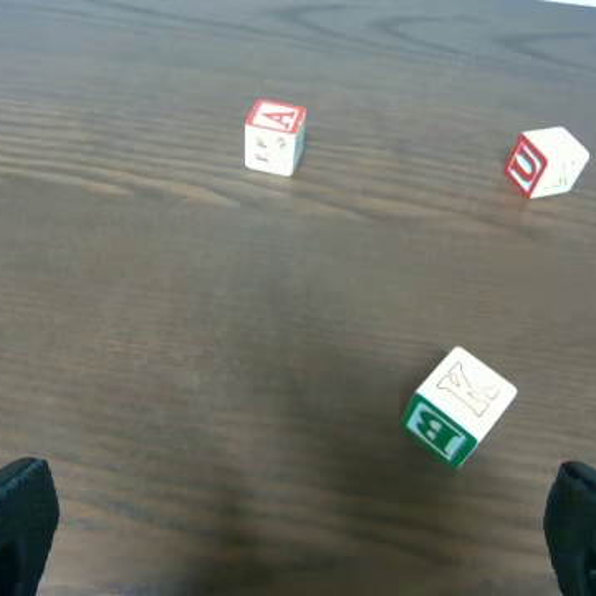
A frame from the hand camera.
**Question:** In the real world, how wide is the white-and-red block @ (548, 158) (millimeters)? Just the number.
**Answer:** 43

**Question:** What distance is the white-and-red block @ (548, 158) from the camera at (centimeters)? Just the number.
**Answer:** 31.0

